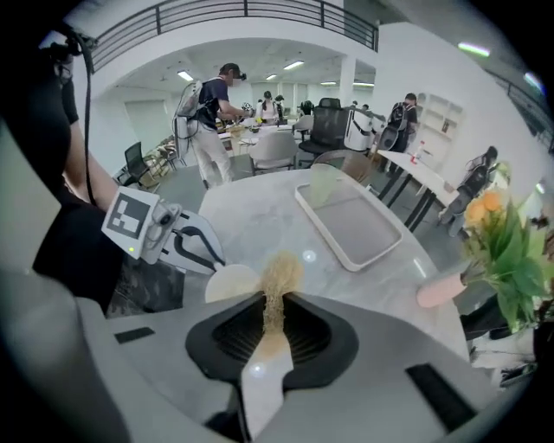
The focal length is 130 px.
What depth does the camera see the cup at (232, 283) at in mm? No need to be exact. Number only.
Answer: 172
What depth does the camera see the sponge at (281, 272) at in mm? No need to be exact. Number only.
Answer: 108
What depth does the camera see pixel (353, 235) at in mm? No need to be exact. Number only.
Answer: 327
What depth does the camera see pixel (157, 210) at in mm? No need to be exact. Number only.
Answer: 145
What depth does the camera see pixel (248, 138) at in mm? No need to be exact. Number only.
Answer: 1392
